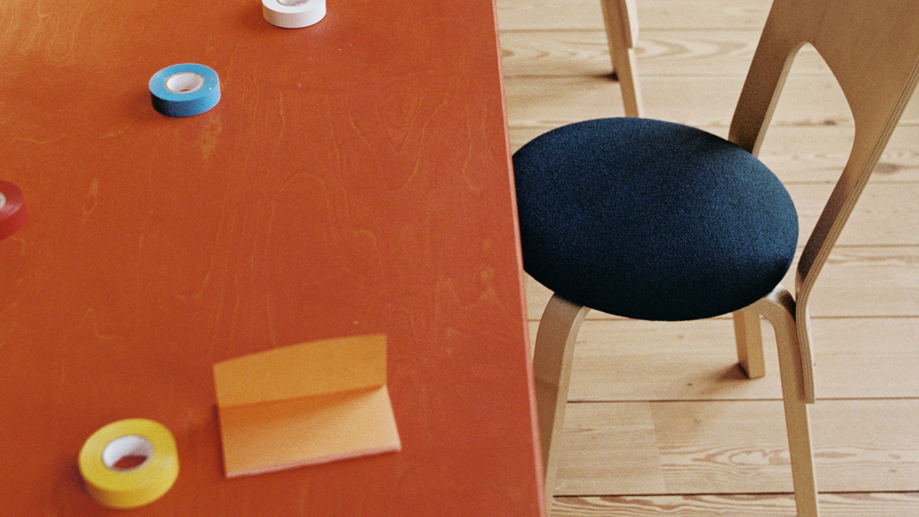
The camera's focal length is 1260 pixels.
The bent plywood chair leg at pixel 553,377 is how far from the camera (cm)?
It's 146.0 centimetres away.
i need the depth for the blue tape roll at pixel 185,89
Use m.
Roughly 1.254 metres from the viewpoint.
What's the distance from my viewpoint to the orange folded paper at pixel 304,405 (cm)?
Approximately 101.6 centimetres.
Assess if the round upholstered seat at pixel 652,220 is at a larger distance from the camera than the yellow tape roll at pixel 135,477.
yes
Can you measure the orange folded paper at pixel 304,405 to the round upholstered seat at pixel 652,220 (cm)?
Looks like 56.8 centimetres.
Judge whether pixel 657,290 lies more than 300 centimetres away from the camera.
no
